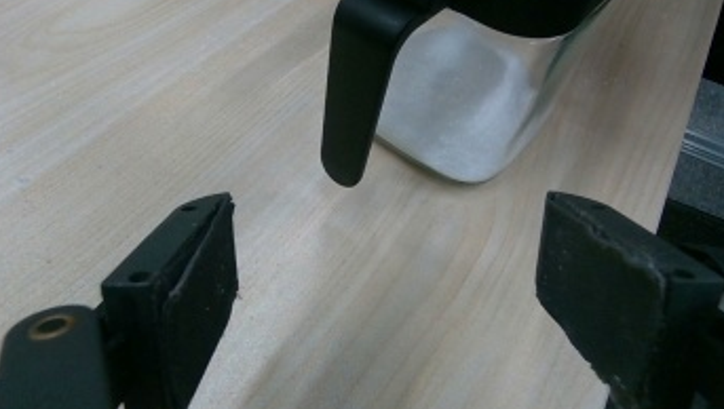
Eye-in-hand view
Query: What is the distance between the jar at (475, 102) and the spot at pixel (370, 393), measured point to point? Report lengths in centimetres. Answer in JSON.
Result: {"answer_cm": 12.6}
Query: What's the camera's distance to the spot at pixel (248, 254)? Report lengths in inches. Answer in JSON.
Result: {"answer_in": 5.9}
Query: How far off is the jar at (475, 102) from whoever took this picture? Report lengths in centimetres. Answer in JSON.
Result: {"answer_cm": 19.6}
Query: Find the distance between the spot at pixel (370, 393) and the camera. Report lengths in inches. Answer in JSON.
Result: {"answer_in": 5.1}
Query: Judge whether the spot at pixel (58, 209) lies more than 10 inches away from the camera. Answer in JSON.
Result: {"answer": false}
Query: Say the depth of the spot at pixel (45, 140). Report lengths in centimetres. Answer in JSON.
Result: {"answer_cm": 16.7}
